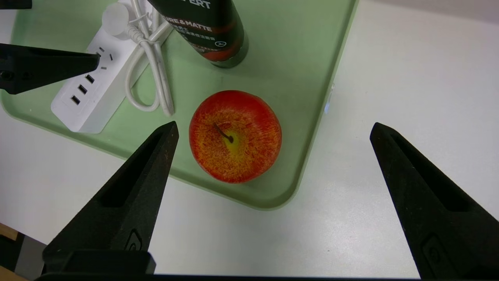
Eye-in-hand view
How wide is the apple where the fingers would close on it? approx. 73 millimetres
Of the two, the green tray and the apple, which one is farther back? the green tray
